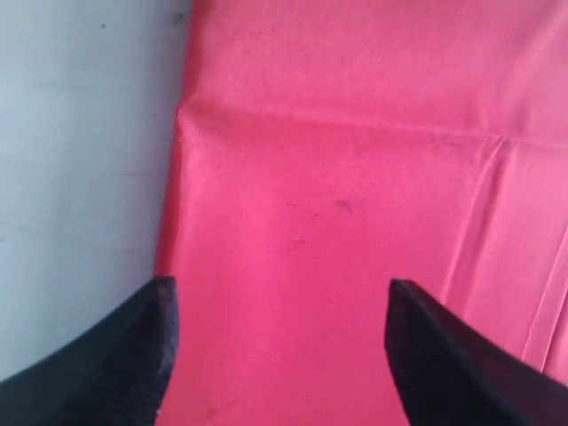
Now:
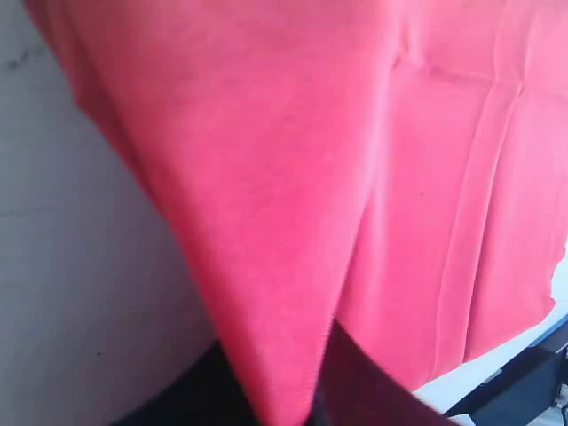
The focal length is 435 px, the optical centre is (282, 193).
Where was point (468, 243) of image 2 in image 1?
[535, 289]
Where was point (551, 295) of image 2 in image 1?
out of view
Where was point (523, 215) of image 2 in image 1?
out of view
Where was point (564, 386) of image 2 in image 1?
out of view
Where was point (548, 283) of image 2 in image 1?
out of view
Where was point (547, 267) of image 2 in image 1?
out of view
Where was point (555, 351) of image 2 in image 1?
out of view
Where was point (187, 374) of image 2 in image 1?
on the gripper
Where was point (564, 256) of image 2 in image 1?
out of view
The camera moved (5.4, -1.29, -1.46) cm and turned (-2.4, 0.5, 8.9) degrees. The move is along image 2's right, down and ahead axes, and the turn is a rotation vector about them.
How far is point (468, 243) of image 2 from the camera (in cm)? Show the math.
In image 1: (535, 289)
Lens distortion: small
With the camera's turn undone = (535, 289) rotated by (2.4, -0.5, -8.9) degrees = (539, 230)
Disparity in x = 539 - 468 = 71 px
Pixels from centre = 539 - 282 = 257 px
Depth = (focal length * move right - pixels from centre * move ahead) / disparity = (435 * 5.4 - 257 * (-1.46)) / 71 = (2349 - (-375.22)) / 71 = 2724.22 / 71 = 38.4 cm
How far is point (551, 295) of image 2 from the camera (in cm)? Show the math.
In image 1: out of view, so can't triangulate
Depth: about 54.9 cm
